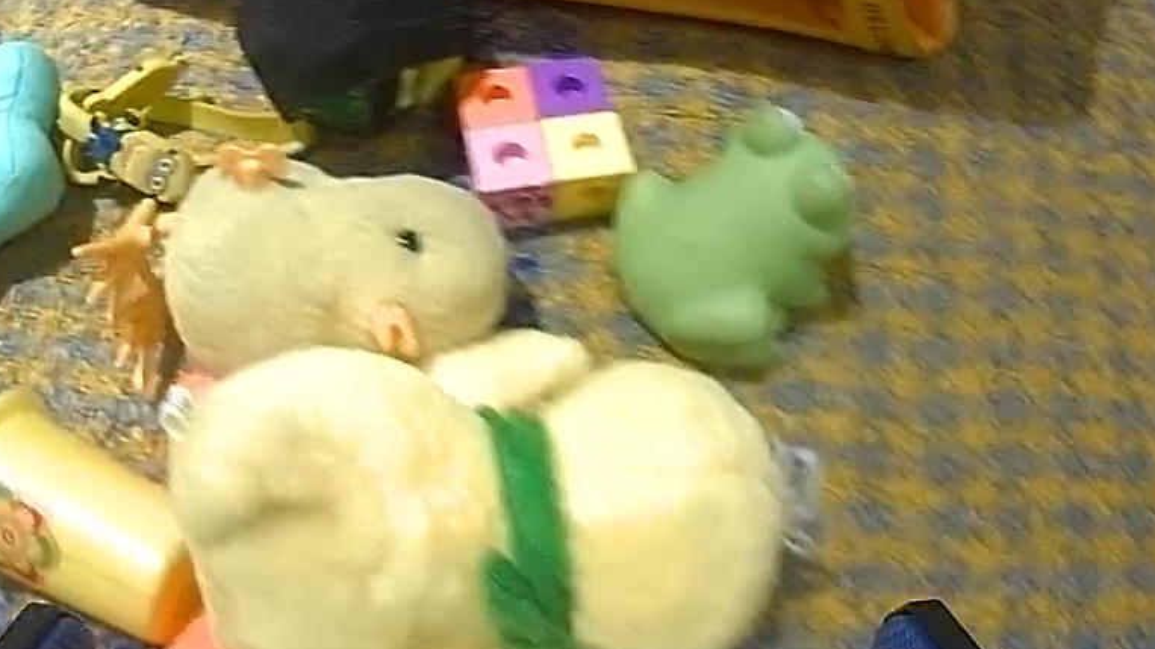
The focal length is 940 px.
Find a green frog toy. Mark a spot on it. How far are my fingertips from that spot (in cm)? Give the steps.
Where the fingertips would meet: at (484, 601), depth ≈ 12.9 cm
Green frog toy: at (724, 256), depth ≈ 20.8 cm
Ahead = object depth - fingertip depth = 20.8 - 12.9 = 7.9 cm
Right of the fingertips ≈ 5.6 cm
Down from the fingertips ≈ -5.7 cm
Straight-line distance = sqrt(ahead^2 + right^2 + down^2) = sqrt(7.9^2 + 5.6^2 + (-5.7)^2) = 11.2 cm
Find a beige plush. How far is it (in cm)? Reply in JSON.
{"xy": [336, 481], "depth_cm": 14.5}
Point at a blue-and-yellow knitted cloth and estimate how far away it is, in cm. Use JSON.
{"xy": [1069, 413], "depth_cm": 21.0}
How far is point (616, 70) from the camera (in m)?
0.260
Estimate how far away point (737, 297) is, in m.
0.208
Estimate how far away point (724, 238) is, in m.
0.207
